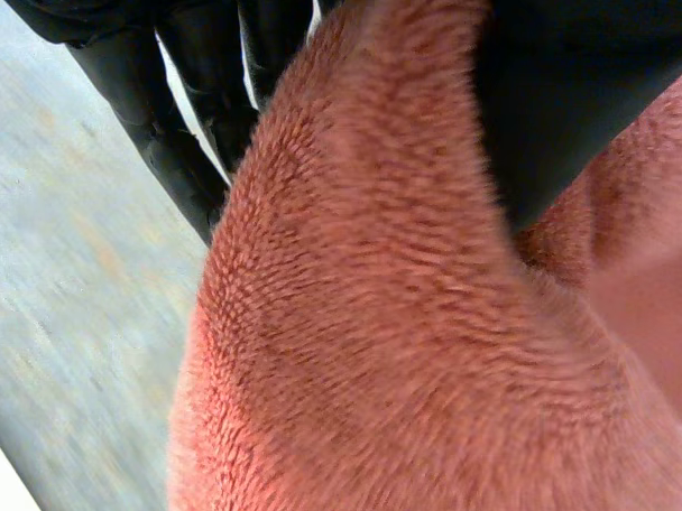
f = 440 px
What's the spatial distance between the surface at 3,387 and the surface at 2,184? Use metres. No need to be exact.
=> 0.25
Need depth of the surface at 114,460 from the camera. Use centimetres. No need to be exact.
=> 52
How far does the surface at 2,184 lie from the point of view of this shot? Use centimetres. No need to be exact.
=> 54
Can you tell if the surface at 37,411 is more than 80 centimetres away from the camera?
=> no
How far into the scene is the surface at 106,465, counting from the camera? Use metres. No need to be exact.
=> 0.52
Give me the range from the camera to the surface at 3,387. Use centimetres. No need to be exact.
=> 52
